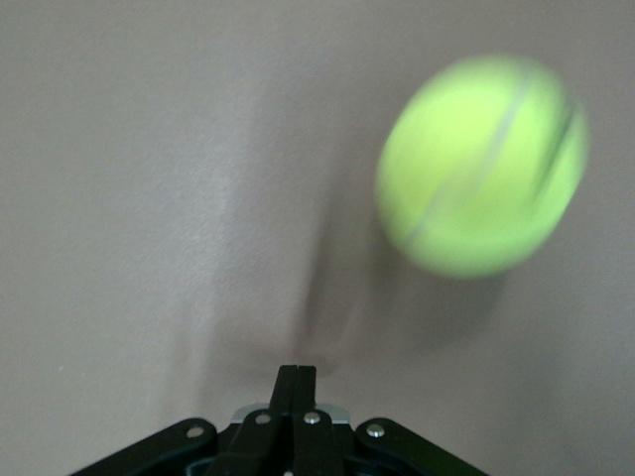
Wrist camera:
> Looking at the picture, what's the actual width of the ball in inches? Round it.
I'd estimate 3 inches.
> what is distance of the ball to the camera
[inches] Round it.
The camera is 6 inches from the ball.
